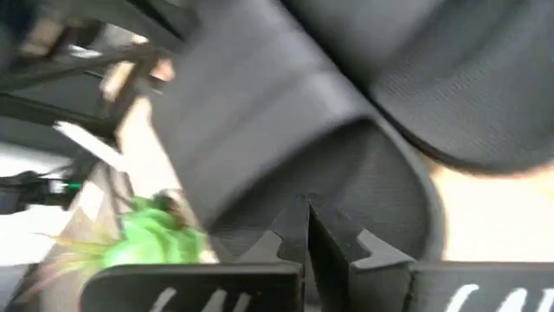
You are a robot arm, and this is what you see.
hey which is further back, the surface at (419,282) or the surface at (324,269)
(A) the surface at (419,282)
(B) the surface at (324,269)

B

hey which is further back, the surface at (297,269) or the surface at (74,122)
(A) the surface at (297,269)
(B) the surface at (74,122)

B

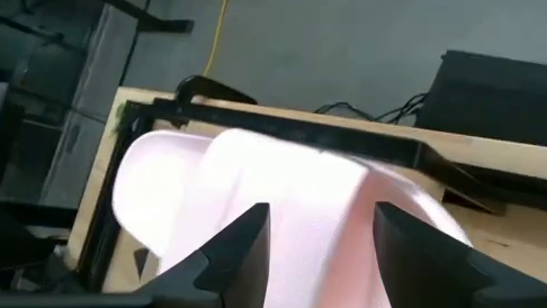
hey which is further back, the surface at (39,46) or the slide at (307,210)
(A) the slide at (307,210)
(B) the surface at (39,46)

B

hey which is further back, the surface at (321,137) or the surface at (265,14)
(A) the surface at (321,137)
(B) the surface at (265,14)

B

